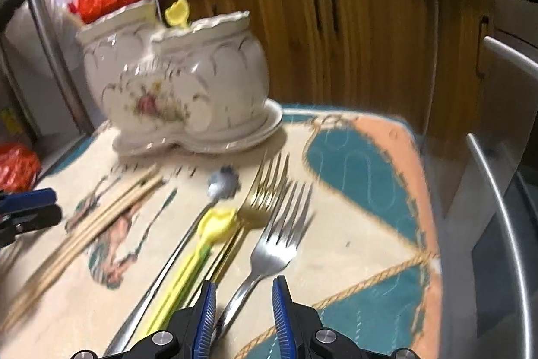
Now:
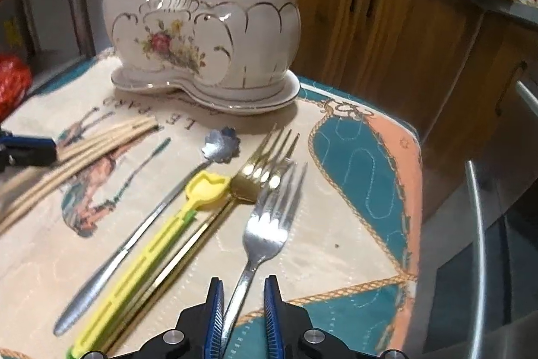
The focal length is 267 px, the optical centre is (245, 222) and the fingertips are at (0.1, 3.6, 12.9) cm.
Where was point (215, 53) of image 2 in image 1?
[195, 101]
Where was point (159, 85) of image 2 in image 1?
[156, 144]
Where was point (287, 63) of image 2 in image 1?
[263, 94]
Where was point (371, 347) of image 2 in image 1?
[404, 331]
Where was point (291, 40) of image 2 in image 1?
[260, 72]
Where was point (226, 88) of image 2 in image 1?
[215, 131]
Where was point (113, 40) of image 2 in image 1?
[105, 112]
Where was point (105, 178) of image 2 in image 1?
[124, 235]
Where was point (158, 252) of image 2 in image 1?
[180, 287]
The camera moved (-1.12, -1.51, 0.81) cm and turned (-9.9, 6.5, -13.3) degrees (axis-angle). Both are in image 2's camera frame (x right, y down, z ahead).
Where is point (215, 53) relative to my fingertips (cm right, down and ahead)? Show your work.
In image 1: (195, 101)
Lens distortion: too large to triangulate
Estimated depth ≈ 15.1 cm
Right of the camera ≈ -2.0 cm
Down from the camera ≈ -11.2 cm
From the fingertips = (right, down, depth) - fingertips = (-2.0, -11.2, 15.1) - (0.1, 3.6, 12.9) = (-2.1, -14.8, 2.2) cm
Would the fingertips close on that exact spot? no
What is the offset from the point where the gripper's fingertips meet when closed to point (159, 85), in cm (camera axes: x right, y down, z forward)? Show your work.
In image 1: (156, 144)
Lens distortion: too large to triangulate
Estimated depth ≈ 20.2 cm
Right of the camera ≈ -7.6 cm
Down from the camera ≈ -11.9 cm
From the fingertips = (right, down, depth) - fingertips = (-7.6, -11.9, 20.2) - (0.1, 3.6, 12.9) = (-7.7, -15.5, 7.3) cm
Would the fingertips close on that exact spot? no
